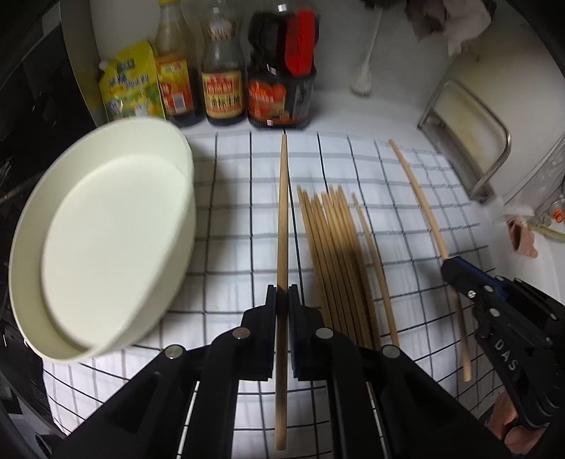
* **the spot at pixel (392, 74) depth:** 290 mm
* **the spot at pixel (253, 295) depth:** 198 mm
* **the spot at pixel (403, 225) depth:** 250 mm
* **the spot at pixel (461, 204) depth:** 265 mm
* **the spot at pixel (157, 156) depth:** 236 mm
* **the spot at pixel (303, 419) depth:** 144 mm
